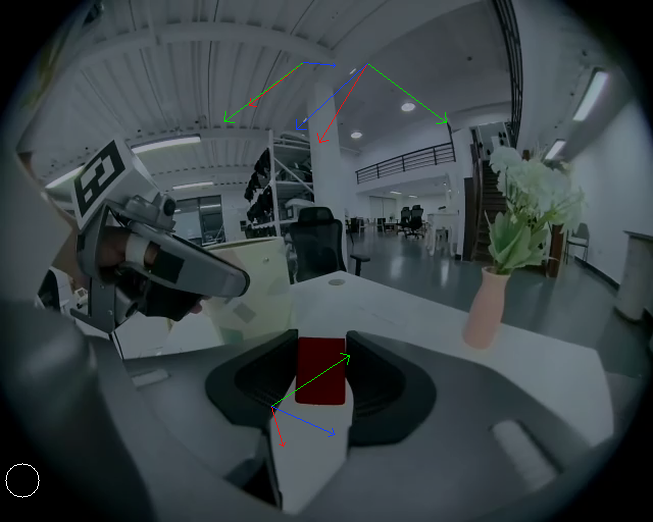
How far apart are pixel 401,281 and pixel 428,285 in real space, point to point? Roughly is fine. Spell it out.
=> thirty-one centimetres
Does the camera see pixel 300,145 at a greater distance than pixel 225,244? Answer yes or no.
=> yes
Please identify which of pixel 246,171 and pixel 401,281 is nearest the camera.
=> pixel 401,281
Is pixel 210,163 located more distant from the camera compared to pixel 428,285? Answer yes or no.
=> yes
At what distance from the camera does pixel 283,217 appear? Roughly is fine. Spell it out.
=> one hundred eighty centimetres
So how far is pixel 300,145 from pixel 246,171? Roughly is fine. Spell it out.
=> three hundred thirty-three centimetres
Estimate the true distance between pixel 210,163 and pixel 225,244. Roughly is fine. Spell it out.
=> four hundred sixty-five centimetres
